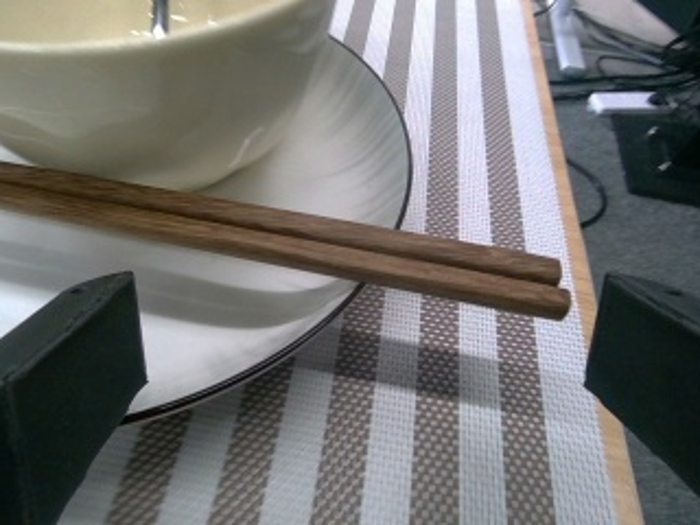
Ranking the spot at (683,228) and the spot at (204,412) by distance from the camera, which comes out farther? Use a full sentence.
Depth comparison of the spot at (683,228) and the spot at (204,412): the farther is the spot at (683,228).
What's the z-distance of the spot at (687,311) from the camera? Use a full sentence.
Measured from the camera, the spot at (687,311) is 7.4 centimetres away.
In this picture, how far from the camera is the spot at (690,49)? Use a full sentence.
In this image, the depth of the spot at (690,49) is roughly 125.9 centimetres.
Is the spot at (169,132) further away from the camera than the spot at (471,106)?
No
